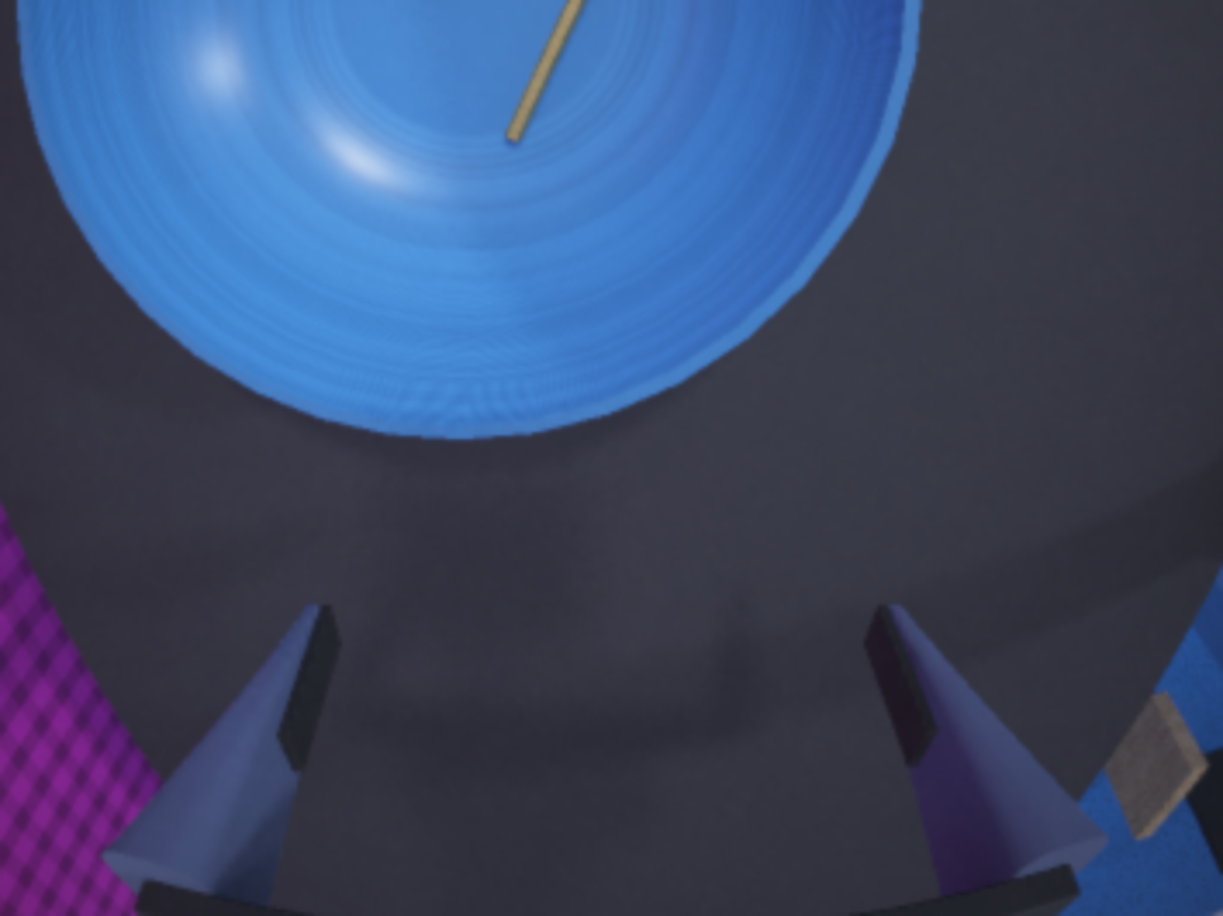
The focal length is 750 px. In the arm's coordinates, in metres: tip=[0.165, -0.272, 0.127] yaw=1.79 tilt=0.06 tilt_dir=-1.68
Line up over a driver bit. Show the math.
Driver bit: at (554, 43)
Where the gripper would land: (615, 391)
Gap right in the picture ≈ -0.017 m
Gap up in the picture ≈ 0.098 m
Picture right, in the arm's axes = (cos(yaw), sin(yaw)) = (cos(1.79), sin(1.79)) = (-0.217, 0.976)
Picture up, in the arm's axes = (-sin(yaw), cos(yaw)) = (-0.976, -0.217)
Move = gap right * picture right + gap up * picture up = -0.017 * (-0.217, 0.976) + 0.098 * (-0.976, -0.217) = (-0.092, -0.038) m
Goal = tip + move = (0.165, -0.272) + (-0.092, -0.038) = (0.073, -0.310) m
Length of the move = sqrt((-0.092)^2 + (-0.038)^2) = 0.100 m
Already lined up (within 0.02 m)? 0.100 >= 0.02, so no
